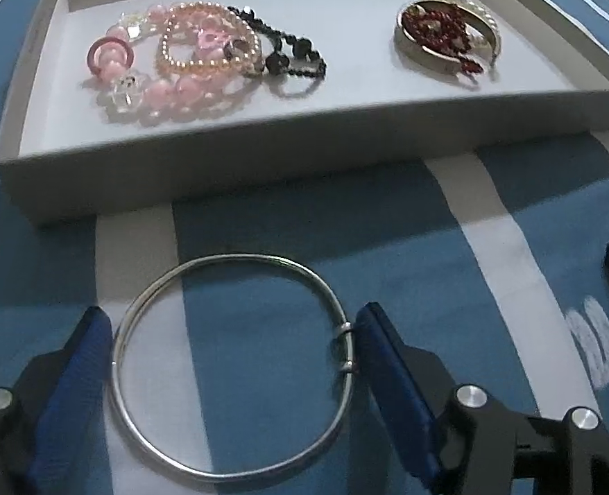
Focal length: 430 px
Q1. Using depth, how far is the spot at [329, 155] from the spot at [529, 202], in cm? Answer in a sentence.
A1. Measured in 3D, the distance from the spot at [329, 155] to the spot at [529, 202] is 9.4 centimeters.

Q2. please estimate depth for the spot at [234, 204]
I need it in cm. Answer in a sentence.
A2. In this image, the depth of the spot at [234, 204] is roughly 14.7 centimeters.

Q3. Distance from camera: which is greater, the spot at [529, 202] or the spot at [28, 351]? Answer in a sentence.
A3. Of the two, the spot at [529, 202] and the spot at [28, 351], the farther is the spot at [529, 202].

